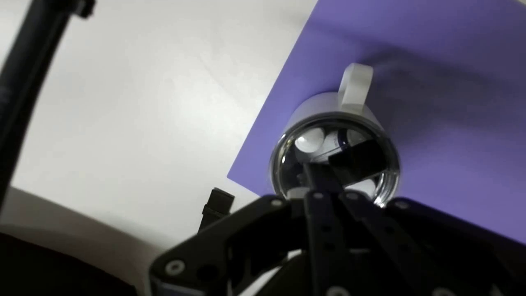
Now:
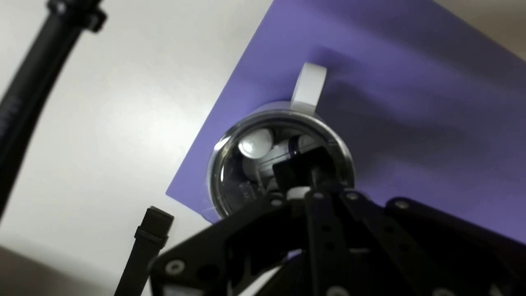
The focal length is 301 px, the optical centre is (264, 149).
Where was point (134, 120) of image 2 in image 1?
[197, 114]
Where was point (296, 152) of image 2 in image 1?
[346, 146]
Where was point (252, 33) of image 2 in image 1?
[302, 28]
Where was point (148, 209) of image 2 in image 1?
[212, 190]
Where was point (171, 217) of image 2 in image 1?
[232, 196]
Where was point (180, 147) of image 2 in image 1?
[237, 136]
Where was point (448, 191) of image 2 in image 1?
[499, 173]
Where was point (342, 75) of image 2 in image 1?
[390, 64]
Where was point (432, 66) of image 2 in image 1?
[486, 50]
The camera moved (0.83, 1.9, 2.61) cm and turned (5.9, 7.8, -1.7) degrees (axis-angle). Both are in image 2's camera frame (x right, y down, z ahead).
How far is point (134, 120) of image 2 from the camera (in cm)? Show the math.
Same point in image 1: (197, 114)
Lens distortion: small
With the camera's turn undone = (197, 114) rotated by (-5.9, -7.8, 1.7) degrees = (154, 142)
Parallax in y = 142 - 120 = 22 px
Pixels from centre = 142 - 149 = -7 px
Depth = (focal length * move down - pixels from centre * move ahead) / parallax = (301 * 1.9 - (-7) * 2.61) / 22 = (571.9 - (-18.27)) / 22 = 590.17 / 22 = 26.8 cm
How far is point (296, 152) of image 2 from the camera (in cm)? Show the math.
Same point in image 1: (346, 146)
Lens distortion: small
With the camera's turn undone = (346, 146) rotated by (-5.9, -7.8, 1.7) degrees = (303, 179)
Parallax in y = 179 - 152 = 27 px
Pixels from centre = 179 - 149 = 30 px
Depth = (focal length * move down - pixels from centre * move ahead) / parallax = (301 * 1.9 - 30 * 2.61) / 27 = (571.9 - 78.3) / 27 = 493.6 / 27 = 18.3 cm
